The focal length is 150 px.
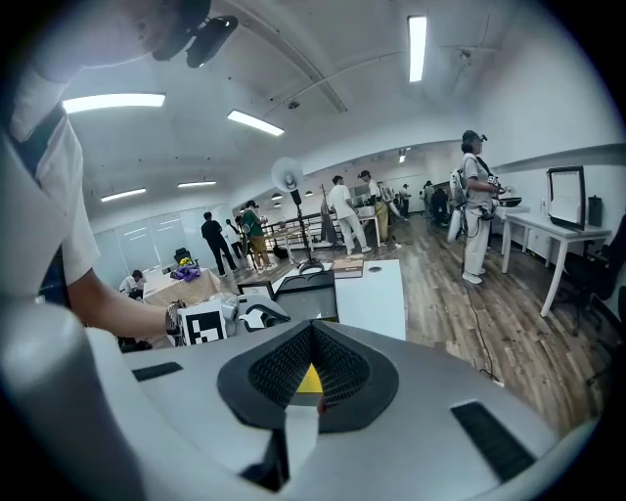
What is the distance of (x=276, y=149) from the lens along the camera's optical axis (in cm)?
384.6

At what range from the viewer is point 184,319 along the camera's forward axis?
15.6 centimetres

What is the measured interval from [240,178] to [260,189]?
1.20 meters

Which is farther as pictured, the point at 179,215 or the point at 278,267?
the point at 179,215

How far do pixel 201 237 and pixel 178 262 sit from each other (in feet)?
4.70

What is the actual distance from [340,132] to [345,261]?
3.63 metres

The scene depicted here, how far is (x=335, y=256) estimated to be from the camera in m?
3.33

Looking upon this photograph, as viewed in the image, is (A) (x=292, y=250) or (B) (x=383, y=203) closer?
(B) (x=383, y=203)

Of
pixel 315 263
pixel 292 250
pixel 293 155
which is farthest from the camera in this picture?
pixel 292 250

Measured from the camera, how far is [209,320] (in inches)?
7.13

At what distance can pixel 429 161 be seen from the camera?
442.4 centimetres

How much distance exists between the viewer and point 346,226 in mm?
3074

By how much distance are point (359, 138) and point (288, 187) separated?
3.28 m

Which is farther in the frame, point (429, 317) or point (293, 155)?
point (293, 155)

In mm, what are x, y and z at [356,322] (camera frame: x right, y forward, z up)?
(126, 379, -199)

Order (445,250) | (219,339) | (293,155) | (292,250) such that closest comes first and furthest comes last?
(219,339), (445,250), (293,155), (292,250)

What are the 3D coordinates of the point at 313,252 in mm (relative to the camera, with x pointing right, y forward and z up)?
(60, 4010, -59)

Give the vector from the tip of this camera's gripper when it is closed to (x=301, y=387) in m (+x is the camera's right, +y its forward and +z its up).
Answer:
(-0.011, 0.119, -0.213)

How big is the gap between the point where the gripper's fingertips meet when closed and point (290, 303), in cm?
35.5

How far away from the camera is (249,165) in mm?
4508

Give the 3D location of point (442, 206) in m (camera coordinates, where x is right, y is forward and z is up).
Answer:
(3.912, 3.462, 1.308)

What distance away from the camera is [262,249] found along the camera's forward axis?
11.190ft

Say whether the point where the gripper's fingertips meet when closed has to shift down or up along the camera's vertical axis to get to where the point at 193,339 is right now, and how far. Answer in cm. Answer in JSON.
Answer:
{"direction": "down", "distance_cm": 7.0}

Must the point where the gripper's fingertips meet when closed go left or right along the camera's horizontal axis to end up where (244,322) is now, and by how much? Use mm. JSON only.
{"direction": "left", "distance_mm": 116}

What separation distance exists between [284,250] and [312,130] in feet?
11.15

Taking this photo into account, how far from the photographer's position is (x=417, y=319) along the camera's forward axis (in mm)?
1129

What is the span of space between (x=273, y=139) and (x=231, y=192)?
2.94 metres
